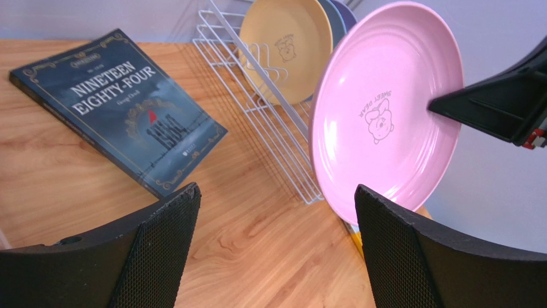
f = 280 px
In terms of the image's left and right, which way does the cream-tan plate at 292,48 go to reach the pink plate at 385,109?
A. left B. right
B.
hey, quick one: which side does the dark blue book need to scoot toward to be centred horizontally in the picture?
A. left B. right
B.
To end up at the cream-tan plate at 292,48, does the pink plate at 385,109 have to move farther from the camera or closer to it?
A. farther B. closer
A.
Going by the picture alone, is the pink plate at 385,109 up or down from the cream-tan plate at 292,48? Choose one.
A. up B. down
B.
